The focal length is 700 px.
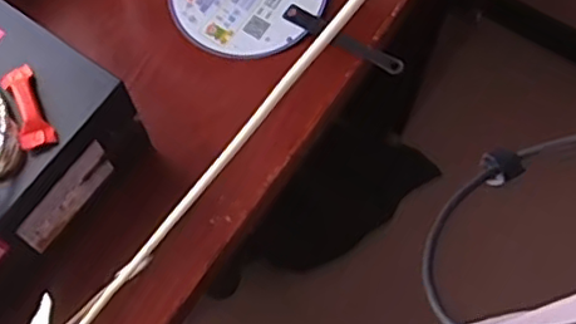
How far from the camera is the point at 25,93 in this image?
497mm

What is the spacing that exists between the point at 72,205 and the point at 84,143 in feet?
0.21

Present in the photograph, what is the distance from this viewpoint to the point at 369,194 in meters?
1.42

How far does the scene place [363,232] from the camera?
1431mm

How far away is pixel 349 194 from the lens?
4.639 feet

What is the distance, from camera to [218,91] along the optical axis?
2.086 ft

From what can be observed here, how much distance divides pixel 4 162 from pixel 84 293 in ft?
0.48

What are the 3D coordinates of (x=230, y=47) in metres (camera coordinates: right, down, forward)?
(-0.057, -0.111, 0.665)

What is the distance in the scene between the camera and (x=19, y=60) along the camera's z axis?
522mm

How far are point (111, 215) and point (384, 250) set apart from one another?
0.92 m

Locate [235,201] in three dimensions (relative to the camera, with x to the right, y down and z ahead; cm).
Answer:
(-4.7, 3.4, 61.1)

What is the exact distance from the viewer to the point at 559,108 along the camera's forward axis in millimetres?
1565

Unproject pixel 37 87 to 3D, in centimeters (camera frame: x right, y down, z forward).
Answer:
(-19.1, -5.7, 51.2)

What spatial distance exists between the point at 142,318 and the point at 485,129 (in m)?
1.06

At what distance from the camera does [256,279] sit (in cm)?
136.3

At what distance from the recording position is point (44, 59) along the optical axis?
51.9cm

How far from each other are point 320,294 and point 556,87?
693 millimetres
